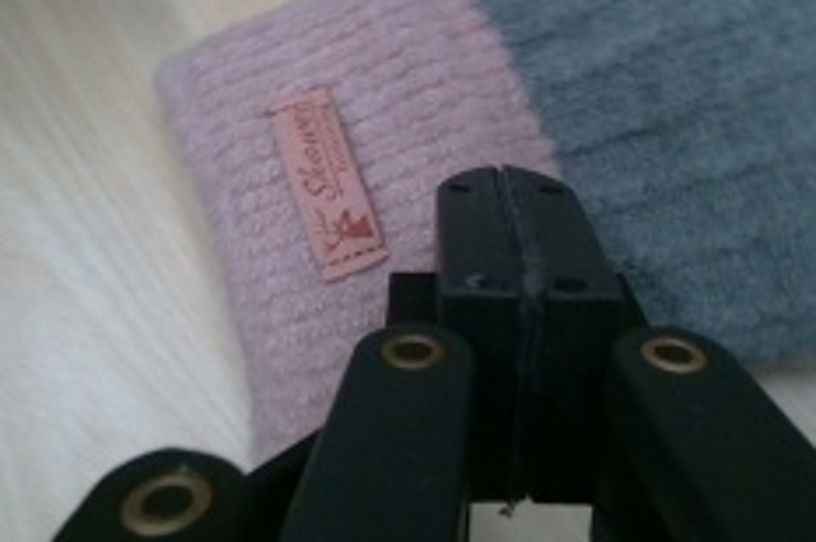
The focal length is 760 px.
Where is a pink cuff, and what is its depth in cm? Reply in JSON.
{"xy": [383, 103], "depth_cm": 11.9}
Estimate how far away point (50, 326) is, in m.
0.129
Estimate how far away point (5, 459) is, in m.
0.121
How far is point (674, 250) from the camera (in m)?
0.098
